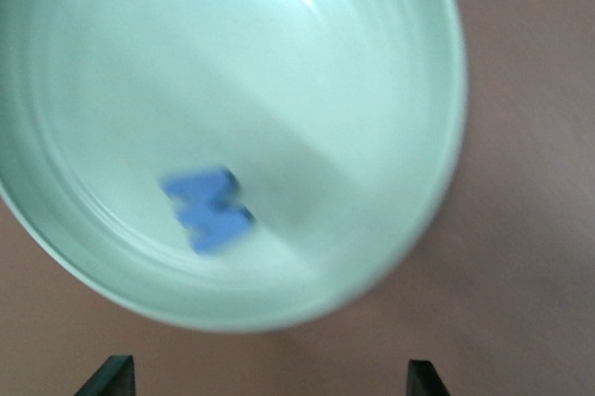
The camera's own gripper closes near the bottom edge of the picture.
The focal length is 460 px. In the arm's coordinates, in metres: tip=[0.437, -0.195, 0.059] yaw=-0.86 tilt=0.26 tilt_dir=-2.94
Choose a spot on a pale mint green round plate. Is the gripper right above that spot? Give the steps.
Pale mint green round plate: at (440, 154)
Spot straight below the gripper: (287, 324)
Gap right in the picture ~ 0.060 m
Gap up in the picture ~ 0.075 m
Picture right, in the arm's axes = (cos(yaw), sin(yaw)) = (cos(-0.86), sin(-0.86)) = (0.652, -0.758)
Picture up, in the arm's axes = (-sin(yaw), cos(yaw)) = (0.758, 0.652)
Move = gap right * picture right + gap up * picture up = 0.060 * (0.652, -0.758) + 0.075 * (0.758, 0.652) = (0.096, 0.003) m
Target = tip + move = (0.437, -0.195) + (0.096, 0.003) = (0.533, -0.192) m
Length of the move = sqrt(0.096**2 + 0.003**2) = 0.096 m
Lined up (within 0.02 m)? 0.096 >= 0.02, so no
